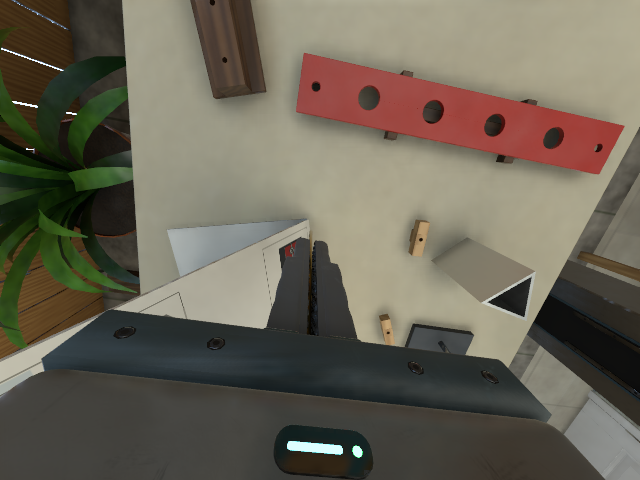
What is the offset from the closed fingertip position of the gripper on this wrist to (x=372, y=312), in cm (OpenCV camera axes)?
(9.1, 10.4, 16.6)

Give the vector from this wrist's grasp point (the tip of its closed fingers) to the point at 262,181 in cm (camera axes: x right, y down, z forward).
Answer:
(-6.6, -8.6, 9.9)

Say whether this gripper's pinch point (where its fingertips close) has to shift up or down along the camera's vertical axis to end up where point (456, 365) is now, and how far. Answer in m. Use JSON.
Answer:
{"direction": "down", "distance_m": 0.029}

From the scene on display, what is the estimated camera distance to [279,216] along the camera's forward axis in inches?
12.66

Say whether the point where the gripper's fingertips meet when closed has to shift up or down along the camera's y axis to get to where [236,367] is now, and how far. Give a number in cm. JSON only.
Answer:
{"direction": "down", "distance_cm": 2.2}

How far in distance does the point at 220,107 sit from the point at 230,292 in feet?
0.711

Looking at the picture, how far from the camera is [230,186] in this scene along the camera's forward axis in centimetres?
30.8

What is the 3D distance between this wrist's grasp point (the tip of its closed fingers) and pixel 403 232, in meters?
0.179

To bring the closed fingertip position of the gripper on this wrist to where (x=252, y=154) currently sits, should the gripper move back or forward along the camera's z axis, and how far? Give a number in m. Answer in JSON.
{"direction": "forward", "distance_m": 0.088}

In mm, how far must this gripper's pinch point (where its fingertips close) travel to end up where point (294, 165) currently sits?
143

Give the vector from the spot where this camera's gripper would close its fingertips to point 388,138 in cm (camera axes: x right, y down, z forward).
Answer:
(9.0, -13.1, 7.4)

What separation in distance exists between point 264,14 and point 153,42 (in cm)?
12.5

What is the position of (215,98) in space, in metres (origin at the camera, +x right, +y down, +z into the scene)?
(-0.120, -0.162, 0.272)

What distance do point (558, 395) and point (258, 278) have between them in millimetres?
2352

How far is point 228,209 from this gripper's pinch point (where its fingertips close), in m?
0.166

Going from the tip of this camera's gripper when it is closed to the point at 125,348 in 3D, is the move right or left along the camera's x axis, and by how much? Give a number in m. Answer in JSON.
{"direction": "left", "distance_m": 0.040}

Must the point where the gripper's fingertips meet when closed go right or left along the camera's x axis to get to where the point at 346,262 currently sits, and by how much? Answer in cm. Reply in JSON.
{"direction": "right", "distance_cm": 4.7}

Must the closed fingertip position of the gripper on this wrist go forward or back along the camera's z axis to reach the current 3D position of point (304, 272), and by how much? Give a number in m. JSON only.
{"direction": "back", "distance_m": 0.066}

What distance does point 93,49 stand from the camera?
928mm

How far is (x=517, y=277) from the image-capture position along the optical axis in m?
0.240
